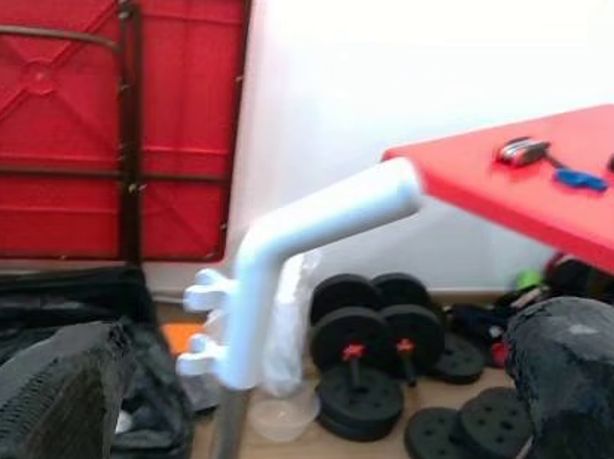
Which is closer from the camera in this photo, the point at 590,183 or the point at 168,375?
the point at 590,183

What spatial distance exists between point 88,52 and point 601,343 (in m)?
1.308

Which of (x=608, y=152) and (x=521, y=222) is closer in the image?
(x=521, y=222)

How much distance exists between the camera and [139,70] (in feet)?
4.095

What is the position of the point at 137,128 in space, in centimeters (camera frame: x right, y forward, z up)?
(-36.6, 128.5, 21.7)

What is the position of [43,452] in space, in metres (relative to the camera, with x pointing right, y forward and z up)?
(-0.031, 0.067, -0.026)

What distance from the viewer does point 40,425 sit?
0.224 ft

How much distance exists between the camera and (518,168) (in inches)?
33.26

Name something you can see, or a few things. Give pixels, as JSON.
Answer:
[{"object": "handle", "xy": [223, 428]}]

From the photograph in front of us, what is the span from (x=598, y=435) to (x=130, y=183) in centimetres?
132.0

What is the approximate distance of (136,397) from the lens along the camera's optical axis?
3.497 feet

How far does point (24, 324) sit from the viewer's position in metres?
1.067

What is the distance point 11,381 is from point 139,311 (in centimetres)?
113.9

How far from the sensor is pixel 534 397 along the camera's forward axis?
0.091m

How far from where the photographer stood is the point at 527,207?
72.6 centimetres

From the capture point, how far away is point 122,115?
1274 millimetres

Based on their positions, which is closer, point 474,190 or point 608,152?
point 474,190
